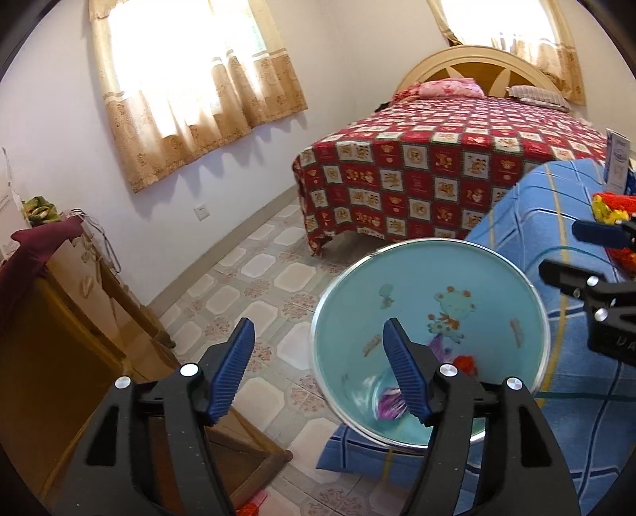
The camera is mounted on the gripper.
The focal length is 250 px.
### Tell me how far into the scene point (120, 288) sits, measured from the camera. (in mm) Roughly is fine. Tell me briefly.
The depth is 819 millimetres.

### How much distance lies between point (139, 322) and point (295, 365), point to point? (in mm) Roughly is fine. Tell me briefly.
About 782 millimetres apart.

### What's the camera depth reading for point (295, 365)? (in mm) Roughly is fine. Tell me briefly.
The depth is 853 millimetres.

